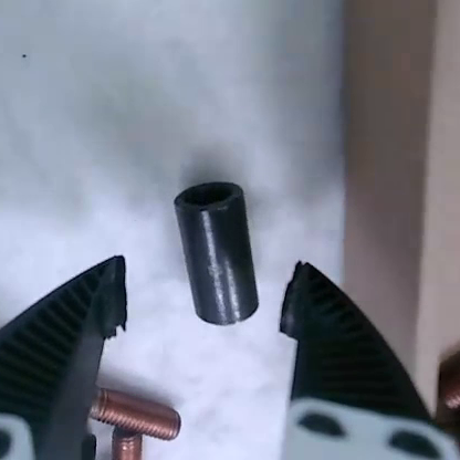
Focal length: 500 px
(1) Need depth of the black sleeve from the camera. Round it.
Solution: 12 cm.
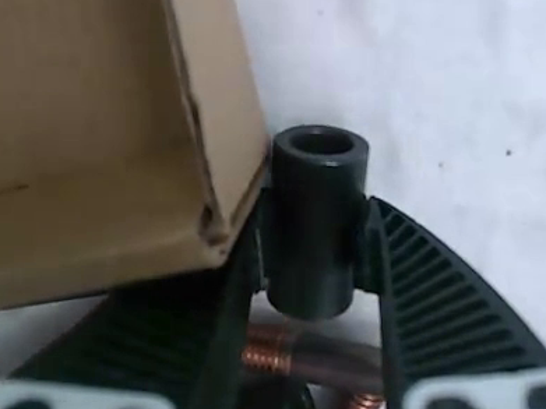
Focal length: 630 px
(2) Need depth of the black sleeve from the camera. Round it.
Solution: 11 cm.
